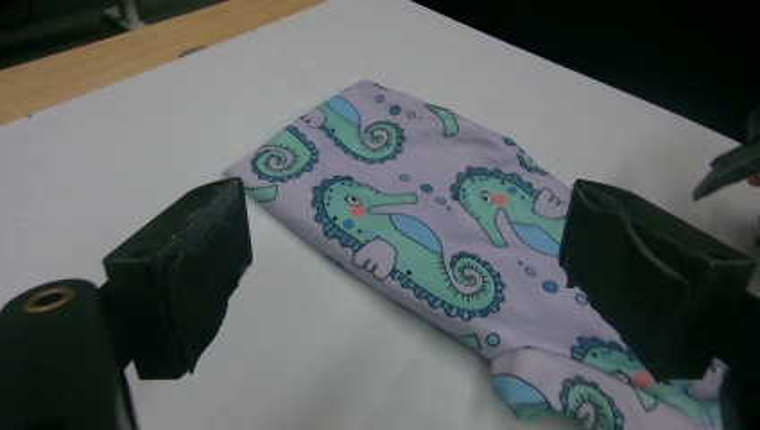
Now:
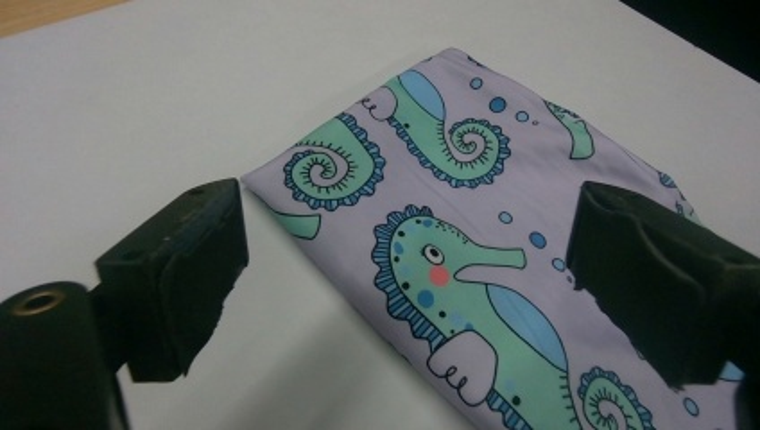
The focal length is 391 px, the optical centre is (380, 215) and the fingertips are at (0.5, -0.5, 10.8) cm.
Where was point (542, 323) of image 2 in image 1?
[426, 231]
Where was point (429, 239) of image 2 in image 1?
[350, 192]
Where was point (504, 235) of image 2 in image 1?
[403, 187]
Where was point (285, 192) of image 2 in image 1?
[253, 175]
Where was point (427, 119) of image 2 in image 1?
[348, 125]
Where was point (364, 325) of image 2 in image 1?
[309, 247]
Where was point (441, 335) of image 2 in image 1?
[359, 243]
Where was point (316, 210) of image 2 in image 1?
[274, 183]
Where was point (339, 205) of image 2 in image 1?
[289, 178]
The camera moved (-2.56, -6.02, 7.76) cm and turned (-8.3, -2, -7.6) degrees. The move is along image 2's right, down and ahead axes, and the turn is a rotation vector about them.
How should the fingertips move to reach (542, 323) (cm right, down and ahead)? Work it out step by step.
In image 1: (426, 231)
Lens distortion: small
Corrected for the turn = (426, 231) rotated by (8.3, 2, 7.6) degrees = (441, 181)
Shift in y = 181 - 323 = -142 px
Pixels from centre = 181 - 215 = -34 px
Depth = (focal length * move down - pixels from centre * move ahead) / shift = (391 * (-6.02) - (-34) * 7.76) / (-142) = (-2353.82 - (-263.84)) / (-142) = -2089.98 / (-142) = 14.7 cm
Right of the camera = (x - centre x) * depth / focal length = (542 - 380) * 14.7 / 391 = 6.1 cm
Down from the camera = (y - centre y) * depth / focal length = (323 - 215) * 14.7 / 391 = 4.1 cm
From the fingertips = (right, down, depth) - fingertips = (6.1, 4.1, 14.7) - (0.5, -0.5, 10.8) = (5.6, 4.6, 3.9) cm
Between the fingers? no
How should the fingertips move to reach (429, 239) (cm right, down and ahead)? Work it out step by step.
In image 1: (350, 192)
Lens distortion: small
Corrected for the turn = (350, 192) rotated by (8.3, 2, 7.6) degrees = (370, 132)
Shift in y = 132 - 239 = -107 px
Pixels from centre = 132 - 215 = -83 px
Depth = (focal length * move down - pixels from centre * move ahead) / shift = (391 * (-6.02) - (-83) * 7.76) / (-107) = (-2353.82 - (-644.08)) / (-107) = -1709.74 / (-107) = 16.0 cm
Right of the camera = (x - centre x) * depth / focal length = (429 - 380) * 16.0 / 391 = 2.0 cm
Down from the camera = (y - centre y) * depth / focal length = (239 - 215) * 16.0 / 391 = 1.0 cm
From the fingertips = (right, down, depth) - fingertips = (2.0, 1.0, 16.0) - (0.5, -0.5, 10.8) = (1.5, 1.5, 5.2) cm
Between the fingers? no
